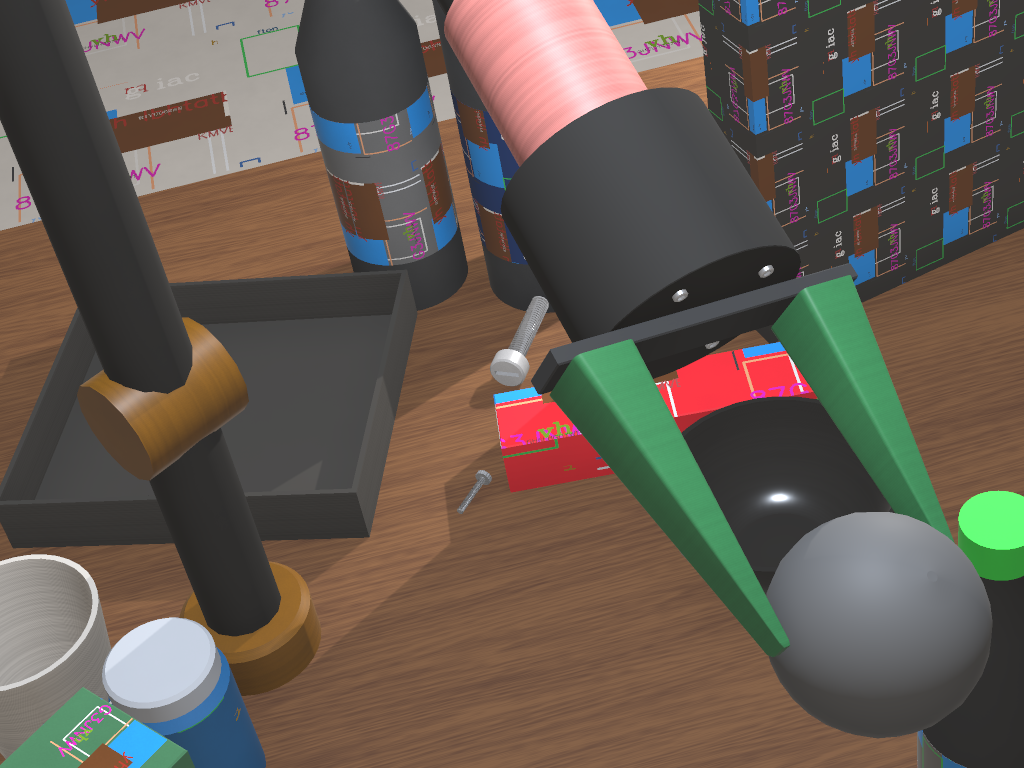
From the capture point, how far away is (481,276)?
1.197 m

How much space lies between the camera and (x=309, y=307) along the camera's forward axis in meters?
1.179

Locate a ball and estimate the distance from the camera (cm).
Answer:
[880, 624], 49.8 cm

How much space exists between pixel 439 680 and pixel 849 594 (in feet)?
1.545

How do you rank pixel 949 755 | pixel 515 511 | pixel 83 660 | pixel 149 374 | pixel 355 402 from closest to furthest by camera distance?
pixel 949 755 < pixel 149 374 < pixel 83 660 < pixel 515 511 < pixel 355 402

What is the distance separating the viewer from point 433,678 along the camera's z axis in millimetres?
945

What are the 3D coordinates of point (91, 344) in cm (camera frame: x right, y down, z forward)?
(-28.0, -2.6, 118.8)

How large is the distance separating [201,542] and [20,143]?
0.241 meters

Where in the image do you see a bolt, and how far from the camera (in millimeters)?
(481, 480), 1042 millimeters

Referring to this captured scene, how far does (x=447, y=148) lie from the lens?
1317mm

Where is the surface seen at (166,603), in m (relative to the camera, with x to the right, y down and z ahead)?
(-0.197, 0.125, 1.016)

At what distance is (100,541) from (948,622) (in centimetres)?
66.6

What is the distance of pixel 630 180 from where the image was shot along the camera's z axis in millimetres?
547

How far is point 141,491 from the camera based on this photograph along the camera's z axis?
1.084 metres

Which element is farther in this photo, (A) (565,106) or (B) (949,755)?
(B) (949,755)

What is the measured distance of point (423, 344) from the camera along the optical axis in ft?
3.782

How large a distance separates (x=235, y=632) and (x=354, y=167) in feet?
1.039

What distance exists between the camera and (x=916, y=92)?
1036 millimetres

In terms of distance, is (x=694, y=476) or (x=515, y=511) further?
(x=515, y=511)
